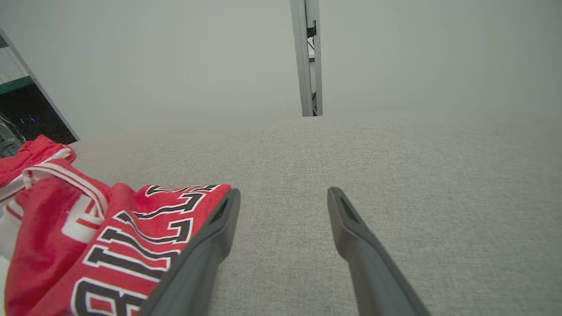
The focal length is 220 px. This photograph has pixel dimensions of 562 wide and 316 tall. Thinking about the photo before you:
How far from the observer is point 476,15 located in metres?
0.482

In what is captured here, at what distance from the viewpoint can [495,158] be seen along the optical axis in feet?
0.769

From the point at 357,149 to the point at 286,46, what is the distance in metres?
0.459

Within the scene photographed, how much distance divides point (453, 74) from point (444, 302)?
2.156 ft

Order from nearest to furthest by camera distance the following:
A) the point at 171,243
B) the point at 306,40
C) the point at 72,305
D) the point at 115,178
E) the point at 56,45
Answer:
the point at 72,305
the point at 171,243
the point at 115,178
the point at 306,40
the point at 56,45

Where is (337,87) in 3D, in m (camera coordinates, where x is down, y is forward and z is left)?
(-0.261, 0.644, -0.169)

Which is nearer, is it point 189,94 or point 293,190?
point 293,190

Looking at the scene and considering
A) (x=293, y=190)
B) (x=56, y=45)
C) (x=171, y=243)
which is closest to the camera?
(x=171, y=243)

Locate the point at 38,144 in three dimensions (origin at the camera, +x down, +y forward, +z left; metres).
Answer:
(-0.060, 0.403, 0.475)

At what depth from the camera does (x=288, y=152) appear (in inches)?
11.54

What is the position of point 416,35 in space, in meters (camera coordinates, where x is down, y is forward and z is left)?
(-0.349, 0.532, -0.339)

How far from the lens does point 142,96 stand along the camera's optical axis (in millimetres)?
745

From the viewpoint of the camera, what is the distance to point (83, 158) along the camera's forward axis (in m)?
0.400

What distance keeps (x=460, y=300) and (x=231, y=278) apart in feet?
0.516

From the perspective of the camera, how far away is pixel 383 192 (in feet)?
0.694

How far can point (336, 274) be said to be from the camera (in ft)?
0.515

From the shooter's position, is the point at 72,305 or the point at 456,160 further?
the point at 456,160

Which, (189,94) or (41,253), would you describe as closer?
(41,253)

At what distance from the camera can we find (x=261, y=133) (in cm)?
36.3

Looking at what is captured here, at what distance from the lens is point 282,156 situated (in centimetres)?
28.7

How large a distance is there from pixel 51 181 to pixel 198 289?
0.193 meters

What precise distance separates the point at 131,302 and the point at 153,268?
0.020 metres
